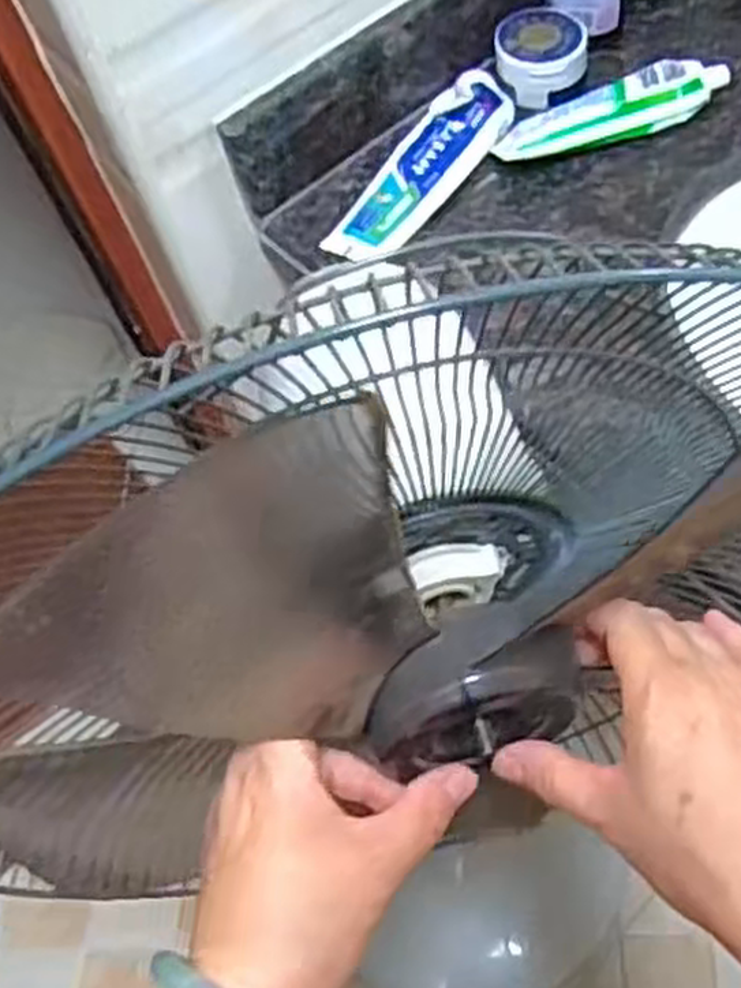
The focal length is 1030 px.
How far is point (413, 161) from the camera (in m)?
0.71
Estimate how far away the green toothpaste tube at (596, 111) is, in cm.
74.0
